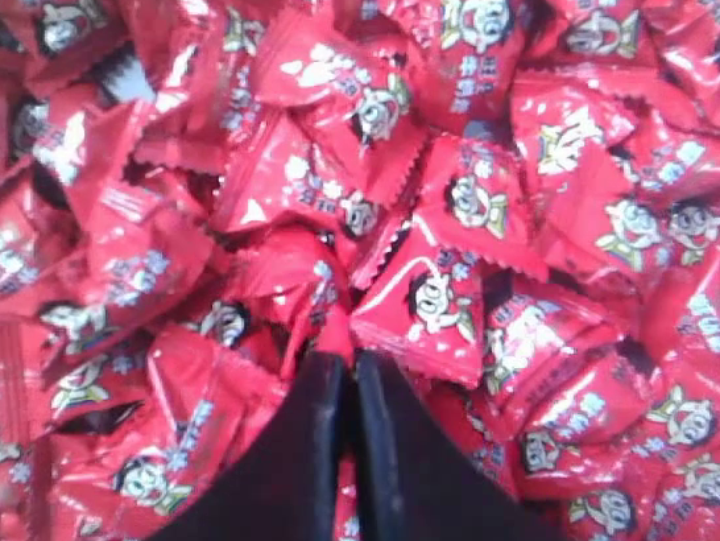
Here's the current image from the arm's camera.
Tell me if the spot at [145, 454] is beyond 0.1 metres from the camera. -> Yep
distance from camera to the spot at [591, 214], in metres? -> About 0.133 metres
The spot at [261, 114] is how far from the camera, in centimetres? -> About 13.3 centimetres
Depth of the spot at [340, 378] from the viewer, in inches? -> About 4.1 inches
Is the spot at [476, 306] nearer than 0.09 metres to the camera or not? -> Nope
